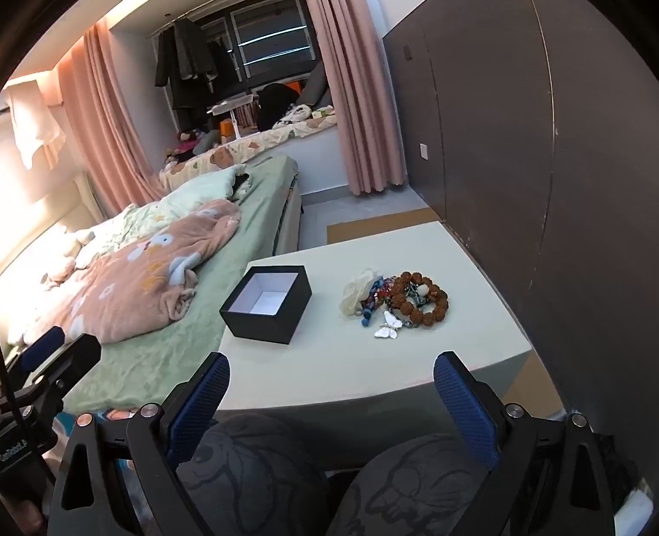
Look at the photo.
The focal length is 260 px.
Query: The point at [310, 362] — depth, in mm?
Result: About 335 mm from the camera.
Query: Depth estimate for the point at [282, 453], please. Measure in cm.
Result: Its depth is about 20.3 cm.
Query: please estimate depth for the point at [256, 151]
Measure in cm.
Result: It's 177.4 cm away.
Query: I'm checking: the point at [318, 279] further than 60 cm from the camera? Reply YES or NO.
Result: NO
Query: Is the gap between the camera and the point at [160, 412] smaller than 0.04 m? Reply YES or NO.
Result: NO
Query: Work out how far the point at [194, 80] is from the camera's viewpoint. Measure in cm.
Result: About 171.6 cm from the camera.
